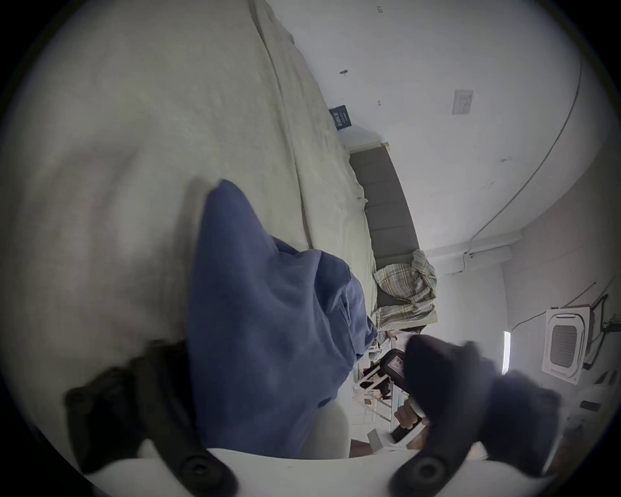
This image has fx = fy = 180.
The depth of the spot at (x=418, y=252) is 79 cm.
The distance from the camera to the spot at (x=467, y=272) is 405 cm.
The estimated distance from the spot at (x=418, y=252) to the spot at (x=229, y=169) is 88 cm.
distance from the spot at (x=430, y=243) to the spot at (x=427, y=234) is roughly 71 cm
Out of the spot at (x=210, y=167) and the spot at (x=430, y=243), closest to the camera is the spot at (x=210, y=167).
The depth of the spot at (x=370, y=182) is 105 cm.
